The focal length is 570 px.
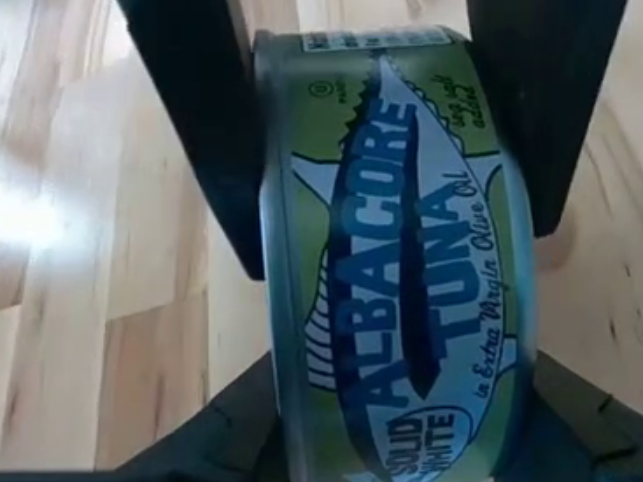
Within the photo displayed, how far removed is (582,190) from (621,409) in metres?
0.100

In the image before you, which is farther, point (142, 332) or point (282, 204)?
point (142, 332)

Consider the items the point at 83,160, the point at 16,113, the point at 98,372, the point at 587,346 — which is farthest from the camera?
the point at 16,113

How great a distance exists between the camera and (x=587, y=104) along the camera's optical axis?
0.224 ft

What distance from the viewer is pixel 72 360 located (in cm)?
20.5

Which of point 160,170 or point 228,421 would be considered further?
point 160,170

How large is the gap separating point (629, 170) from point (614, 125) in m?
0.016

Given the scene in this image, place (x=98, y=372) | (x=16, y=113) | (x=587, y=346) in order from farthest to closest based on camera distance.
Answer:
(x=16, y=113), (x=98, y=372), (x=587, y=346)

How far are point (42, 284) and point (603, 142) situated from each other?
0.687 feet

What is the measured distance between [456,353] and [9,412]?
194mm

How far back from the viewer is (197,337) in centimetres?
18.8

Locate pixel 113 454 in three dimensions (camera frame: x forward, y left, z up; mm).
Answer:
(180, 66, -68)

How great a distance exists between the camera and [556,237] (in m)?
0.154

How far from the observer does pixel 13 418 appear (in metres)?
0.204

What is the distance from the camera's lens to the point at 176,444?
6.3 centimetres

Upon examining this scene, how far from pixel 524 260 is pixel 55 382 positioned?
186 millimetres

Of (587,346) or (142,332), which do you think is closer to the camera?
(587,346)

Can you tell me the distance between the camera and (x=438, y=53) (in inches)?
3.12

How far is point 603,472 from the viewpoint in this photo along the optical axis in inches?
2.24

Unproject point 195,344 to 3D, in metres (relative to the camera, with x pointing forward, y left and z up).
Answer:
(0.187, 0.041, -0.034)

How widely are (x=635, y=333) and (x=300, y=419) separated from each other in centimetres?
10.2

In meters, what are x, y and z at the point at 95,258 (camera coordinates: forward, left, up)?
(0.224, 0.088, -0.007)

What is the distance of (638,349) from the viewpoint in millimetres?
134
